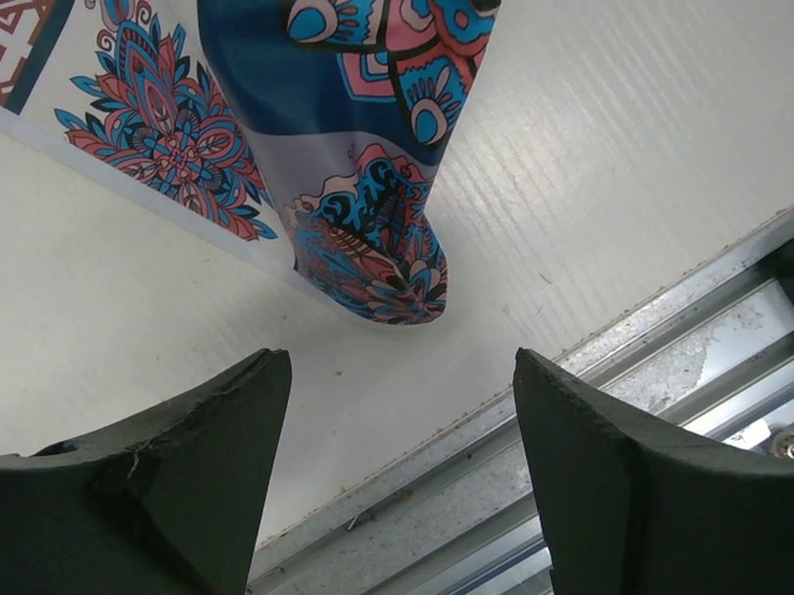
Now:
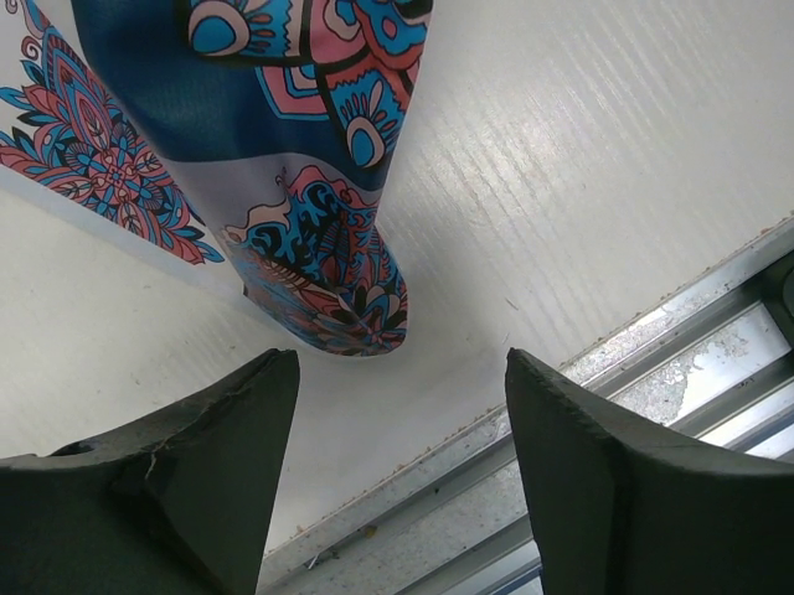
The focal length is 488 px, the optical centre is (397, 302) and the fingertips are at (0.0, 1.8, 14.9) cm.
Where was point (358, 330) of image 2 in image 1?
[407, 297]
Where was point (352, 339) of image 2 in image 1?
[402, 305]
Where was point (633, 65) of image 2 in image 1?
[659, 58]
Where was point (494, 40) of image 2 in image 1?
[532, 35]
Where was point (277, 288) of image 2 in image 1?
[337, 256]
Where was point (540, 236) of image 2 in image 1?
[572, 215]
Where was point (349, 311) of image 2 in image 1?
[401, 278]
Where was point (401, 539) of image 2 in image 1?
[437, 501]
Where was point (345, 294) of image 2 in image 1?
[397, 263]
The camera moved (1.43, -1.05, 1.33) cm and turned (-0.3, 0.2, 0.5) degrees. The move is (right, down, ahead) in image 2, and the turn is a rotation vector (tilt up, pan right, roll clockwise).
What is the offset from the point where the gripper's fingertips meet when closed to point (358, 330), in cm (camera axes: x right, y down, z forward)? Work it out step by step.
In image 1: (407, 297)
Lens distortion: small
Without the rotation = (407, 297) rotated by (0.3, -0.2, -0.5) degrees = (405, 294)
Disparity in x = 405 - 358 = 47 px
Pixels from centre = 405 - 397 = 8 px
Depth = (focal length * move right - pixels from centre * move ahead) / disparity = (488 * 1.43 - 8 * 1.33) / 47 = (697.84 - 10.64) / 47 = 687.2 / 47 = 14.6 cm
Right of the camera = (x - centre x) * depth / focal length = (358 - 397) * 14.6 / 488 = -1.2 cm
Down from the camera = (y - centre y) * depth / focal length = (330 - 302) * 14.6 / 488 = 0.8 cm
From the fingertips = (right, down, depth) - fingertips = (-1.2, 0.8, 14.6) - (0.0, 1.8, 14.9) = (-1.2, -1.0, -0.3) cm
Between the fingers? maybe
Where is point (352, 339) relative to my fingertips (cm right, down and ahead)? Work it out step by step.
In image 1: (402, 305)
Lens distortion: small
Without the rotation = (402, 305) rotated by (0.3, -0.2, -0.5) degrees = (400, 302)
Disparity in x = 400 - 352 = 48 px
Pixels from centre = 400 - 397 = 3 px
Depth = (focal length * move right - pixels from centre * move ahead) / disparity = (488 * 1.43 - 3 * 1.33) / 48 = (697.84 - 3.99) / 48 = 693.85 / 48 = 14.5 cm
Right of the camera = (x - centre x) * depth / focal length = (352 - 397) * 14.5 / 488 = -1.3 cm
Down from the camera = (y - centre y) * depth / focal length = (339 - 302) * 14.5 / 488 = 1.1 cm
From the fingertips = (right, down, depth) - fingertips = (-1.3, 1.1, 14.5) - (0.0, 1.8, 14.9) = (-1.3, -0.7, -0.4) cm
Between the fingers? yes
